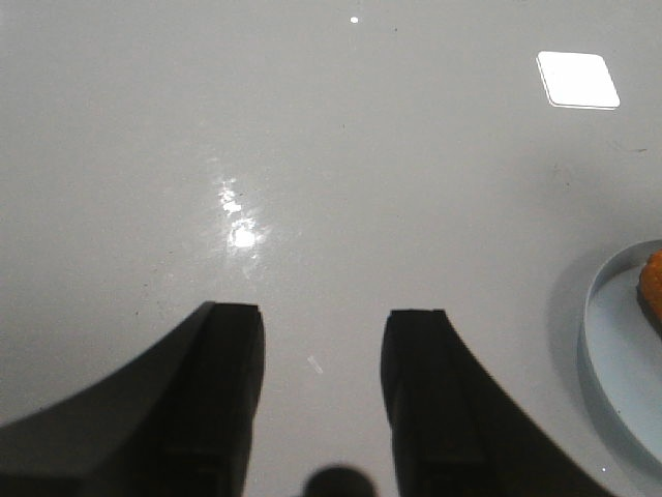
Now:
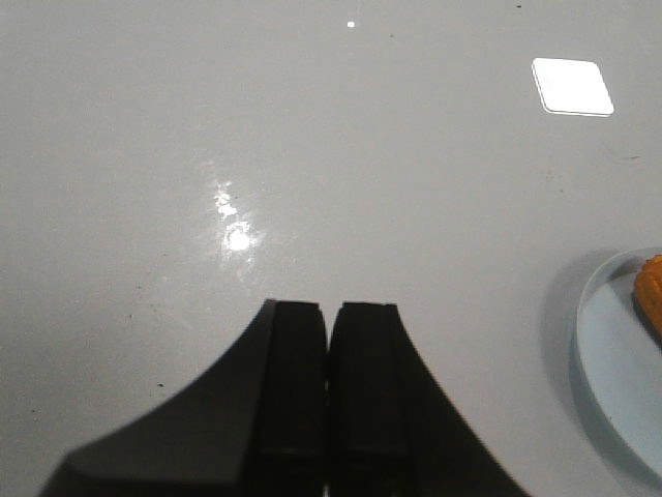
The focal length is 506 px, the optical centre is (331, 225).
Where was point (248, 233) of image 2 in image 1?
[253, 230]
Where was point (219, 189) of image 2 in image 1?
[224, 186]
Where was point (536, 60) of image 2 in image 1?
[541, 53]
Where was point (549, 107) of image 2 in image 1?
[555, 100]
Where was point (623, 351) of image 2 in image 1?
[631, 345]
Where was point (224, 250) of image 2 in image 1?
[230, 246]
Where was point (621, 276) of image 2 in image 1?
[627, 270]
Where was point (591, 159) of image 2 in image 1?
[597, 153]
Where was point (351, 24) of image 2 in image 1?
[354, 19]
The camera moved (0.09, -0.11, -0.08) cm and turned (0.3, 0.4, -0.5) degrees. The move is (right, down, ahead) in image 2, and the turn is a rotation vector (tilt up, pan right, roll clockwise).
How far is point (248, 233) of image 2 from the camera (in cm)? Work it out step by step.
In image 1: (253, 230)
Lens distortion: small
Corrected for the turn = (253, 230) rotated by (-0.3, -0.4, 0.5) degrees = (249, 232)
Disparity in x = 249 - 248 = 1 px, too small to triangulate
Estimated depth ≈ 38.9 cm
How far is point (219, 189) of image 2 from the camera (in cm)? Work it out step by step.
In image 1: (224, 186)
Lens distortion: small
Corrected for the turn = (224, 186) rotated by (-0.3, -0.4, 0.5) degrees = (221, 188)
Disparity in x = 221 - 219 = 2 px, too small to triangulate
Estimated depth ≈ 40.8 cm
